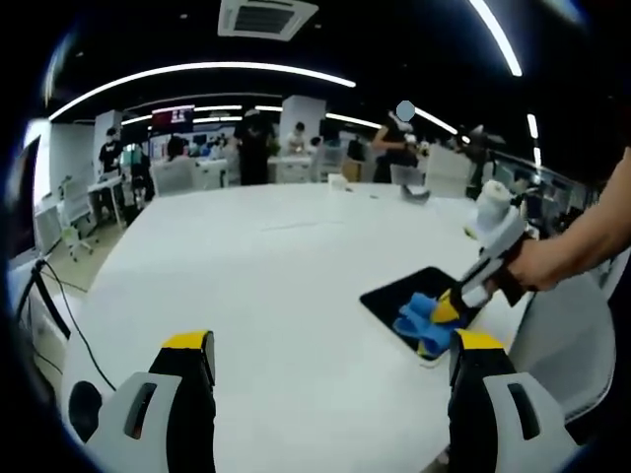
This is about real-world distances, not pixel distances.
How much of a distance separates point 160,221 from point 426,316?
79.6cm

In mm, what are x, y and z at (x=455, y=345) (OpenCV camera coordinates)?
(72, 59, 90)

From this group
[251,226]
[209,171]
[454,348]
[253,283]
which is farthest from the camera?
[209,171]

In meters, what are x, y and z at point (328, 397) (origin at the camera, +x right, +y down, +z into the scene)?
(0.003, 0.166, 0.176)

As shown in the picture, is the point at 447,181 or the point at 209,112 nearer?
the point at 447,181

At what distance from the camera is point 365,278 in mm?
387

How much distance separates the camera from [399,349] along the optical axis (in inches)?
9.38

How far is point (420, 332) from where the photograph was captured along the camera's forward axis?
0.820ft

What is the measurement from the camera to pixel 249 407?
0.152 meters

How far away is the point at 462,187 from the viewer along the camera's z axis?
1479 millimetres

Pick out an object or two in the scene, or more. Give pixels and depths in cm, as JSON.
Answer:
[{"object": "white table", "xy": [277, 266], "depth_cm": 40.0}]

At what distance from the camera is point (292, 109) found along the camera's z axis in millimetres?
4408

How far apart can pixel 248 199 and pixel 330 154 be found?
96.20 inches

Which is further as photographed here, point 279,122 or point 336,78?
point 279,122

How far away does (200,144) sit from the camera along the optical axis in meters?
4.091

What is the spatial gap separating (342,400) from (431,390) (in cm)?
10.7

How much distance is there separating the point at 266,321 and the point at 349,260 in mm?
231

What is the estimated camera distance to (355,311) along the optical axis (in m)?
0.304
